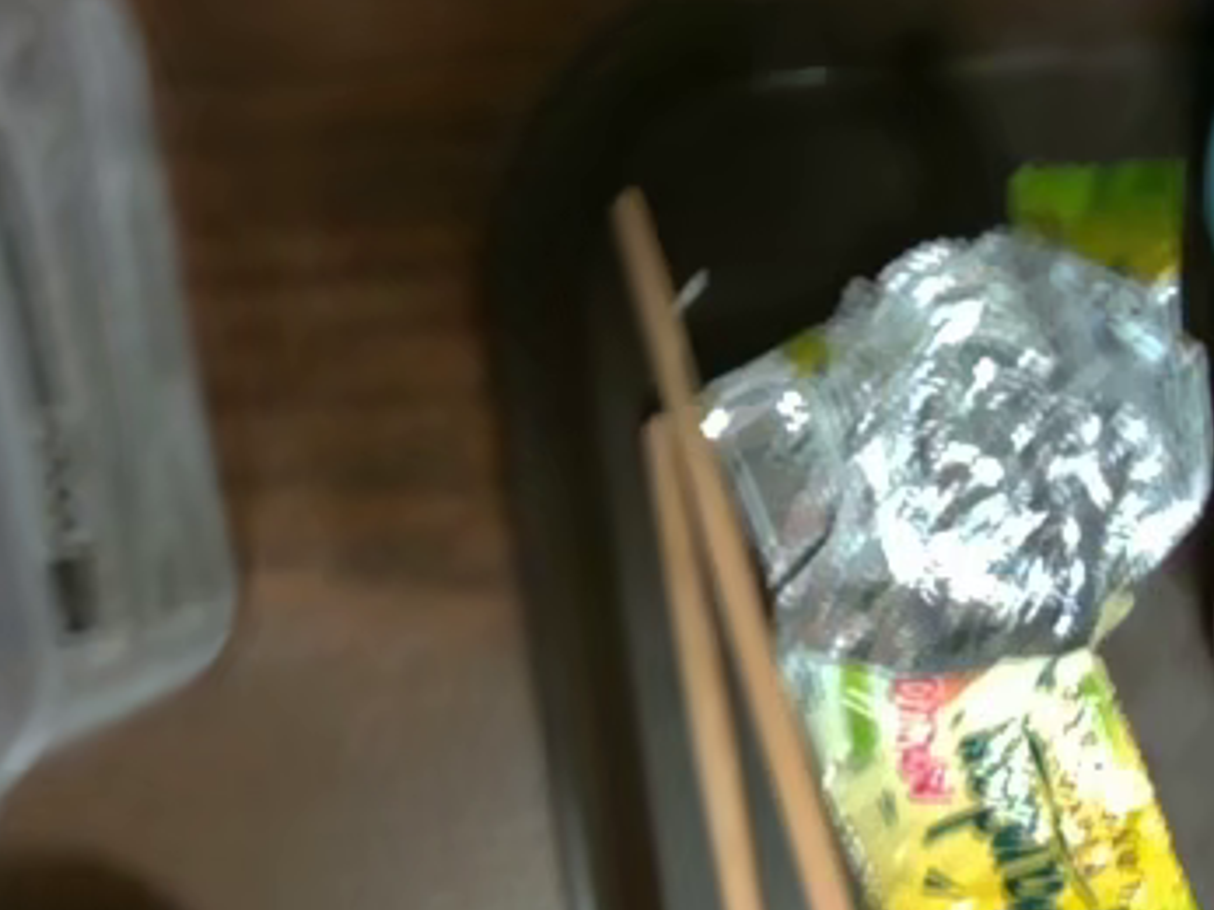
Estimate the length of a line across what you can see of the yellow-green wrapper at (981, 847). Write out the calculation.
Physical size ≈ 5.3 cm
Opposite edges: (864, 889), (1151, 788)
Apparent size = √((1151 - 864)² + (889 - 788)²) = 304 px
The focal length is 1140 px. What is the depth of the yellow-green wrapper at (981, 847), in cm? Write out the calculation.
Depth = focal length · physical size / apparent size = 1140 · 5.3 / 304 = 19.9 cm
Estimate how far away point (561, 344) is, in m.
0.180
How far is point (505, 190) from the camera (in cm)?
18.1
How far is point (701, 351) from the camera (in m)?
0.185
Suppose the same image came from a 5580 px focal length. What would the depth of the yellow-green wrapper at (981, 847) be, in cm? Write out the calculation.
Depth = focal length · physical size / apparent size = 5580 · 5.3 / 304 = 97.3 cm
